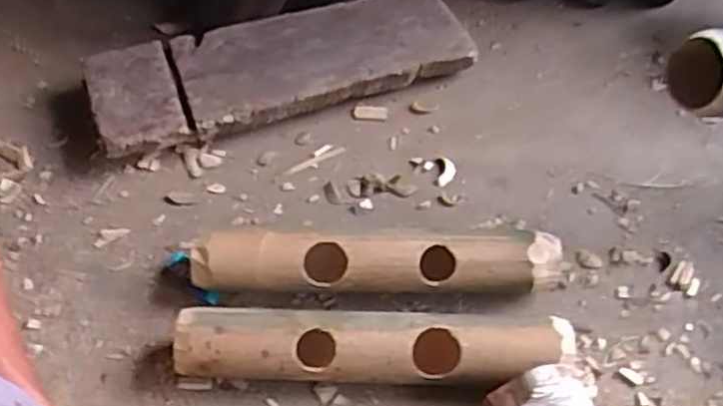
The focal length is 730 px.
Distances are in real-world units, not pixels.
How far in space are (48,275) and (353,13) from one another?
356 mm

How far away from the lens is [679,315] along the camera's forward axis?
55.9 centimetres

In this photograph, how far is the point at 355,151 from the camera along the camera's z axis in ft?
2.10

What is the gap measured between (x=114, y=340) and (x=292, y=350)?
139 mm

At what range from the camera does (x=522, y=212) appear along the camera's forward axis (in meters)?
0.61

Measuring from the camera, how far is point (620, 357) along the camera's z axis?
21.26 inches

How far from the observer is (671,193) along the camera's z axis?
626mm

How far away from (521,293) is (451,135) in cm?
17.3

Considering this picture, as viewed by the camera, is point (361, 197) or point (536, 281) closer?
point (536, 281)

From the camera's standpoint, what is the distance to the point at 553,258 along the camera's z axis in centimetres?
53.8

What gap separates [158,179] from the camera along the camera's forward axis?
24.25 inches

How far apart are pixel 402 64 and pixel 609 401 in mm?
326

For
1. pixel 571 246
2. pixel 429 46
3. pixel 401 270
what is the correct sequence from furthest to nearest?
pixel 429 46
pixel 571 246
pixel 401 270

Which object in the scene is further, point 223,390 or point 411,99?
point 411,99

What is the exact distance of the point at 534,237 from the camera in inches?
21.34

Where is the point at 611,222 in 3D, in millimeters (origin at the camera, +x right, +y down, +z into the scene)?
(208, 17, 607)

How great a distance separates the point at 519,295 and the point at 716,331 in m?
0.15

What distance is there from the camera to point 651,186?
0.63 m

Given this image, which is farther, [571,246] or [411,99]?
[411,99]

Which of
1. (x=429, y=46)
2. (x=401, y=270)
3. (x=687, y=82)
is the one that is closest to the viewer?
(x=687, y=82)

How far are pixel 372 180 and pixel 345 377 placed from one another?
18.5 cm

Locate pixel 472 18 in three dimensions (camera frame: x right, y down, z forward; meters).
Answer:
(0.114, -0.190, 0.748)

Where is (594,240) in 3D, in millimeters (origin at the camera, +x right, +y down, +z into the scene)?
(191, 31, 597)
